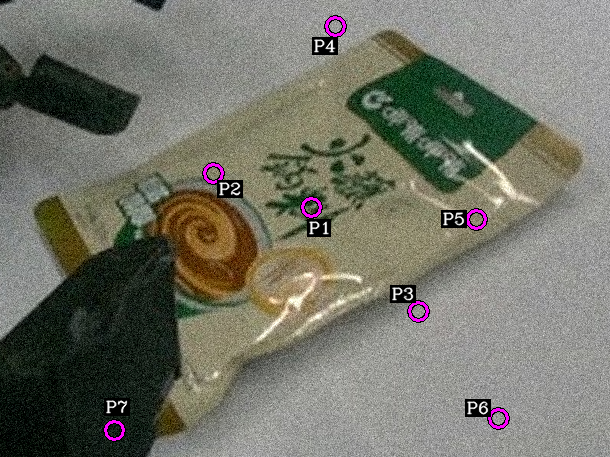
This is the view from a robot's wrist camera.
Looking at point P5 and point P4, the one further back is point P4.
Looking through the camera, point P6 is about 20.6 centimeters away.
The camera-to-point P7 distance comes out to 7.6 centimeters.
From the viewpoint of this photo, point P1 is 25.4 centimeters away.
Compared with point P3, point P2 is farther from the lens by 4.1 centimeters.
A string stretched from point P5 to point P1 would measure 6.2 centimeters.
